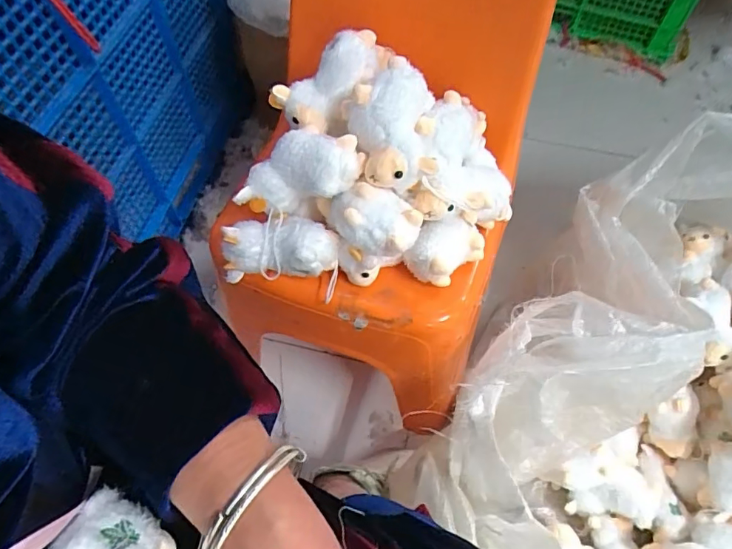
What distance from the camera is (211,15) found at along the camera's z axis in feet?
3.036

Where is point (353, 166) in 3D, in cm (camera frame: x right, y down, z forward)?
(-1.2, -10.0, 45.7)

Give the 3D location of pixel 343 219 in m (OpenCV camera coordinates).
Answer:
(-0.022, -0.053, 0.479)

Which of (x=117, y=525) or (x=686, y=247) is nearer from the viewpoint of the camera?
(x=117, y=525)

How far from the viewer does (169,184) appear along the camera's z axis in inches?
34.74

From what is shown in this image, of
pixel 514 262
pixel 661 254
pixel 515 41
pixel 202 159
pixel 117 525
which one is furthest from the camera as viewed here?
pixel 202 159

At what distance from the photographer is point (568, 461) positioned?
66.6cm

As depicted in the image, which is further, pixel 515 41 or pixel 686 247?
pixel 686 247

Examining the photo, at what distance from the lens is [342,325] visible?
1.805 ft

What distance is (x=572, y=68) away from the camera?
1205 millimetres

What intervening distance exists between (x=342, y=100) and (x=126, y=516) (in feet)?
1.263

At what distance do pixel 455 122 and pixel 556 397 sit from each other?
0.318 m

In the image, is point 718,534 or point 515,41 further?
point 718,534

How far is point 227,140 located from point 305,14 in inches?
11.61

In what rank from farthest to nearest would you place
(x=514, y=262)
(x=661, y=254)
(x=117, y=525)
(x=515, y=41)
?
(x=514, y=262) > (x=661, y=254) > (x=515, y=41) > (x=117, y=525)

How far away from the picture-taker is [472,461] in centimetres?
55.1

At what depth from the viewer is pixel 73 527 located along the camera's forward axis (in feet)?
0.900

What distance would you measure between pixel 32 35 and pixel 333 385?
0.611 meters

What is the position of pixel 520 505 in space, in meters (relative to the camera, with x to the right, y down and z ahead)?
(0.157, 0.235, 0.502)

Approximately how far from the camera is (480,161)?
560 mm

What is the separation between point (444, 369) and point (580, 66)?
973mm

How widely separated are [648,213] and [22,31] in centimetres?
81.9

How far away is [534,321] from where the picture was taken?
1.956 feet
